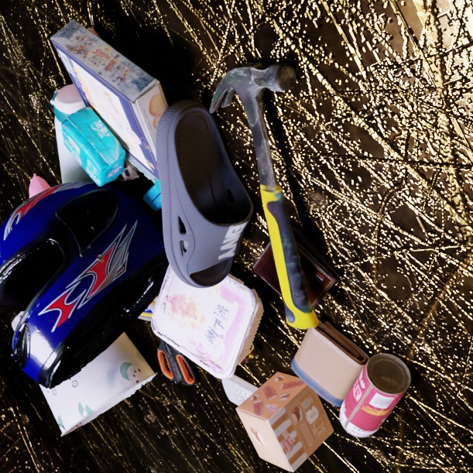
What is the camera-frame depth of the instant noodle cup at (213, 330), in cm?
103.5
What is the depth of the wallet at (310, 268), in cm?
90.0
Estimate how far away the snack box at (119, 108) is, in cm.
93.1
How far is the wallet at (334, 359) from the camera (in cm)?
93.3
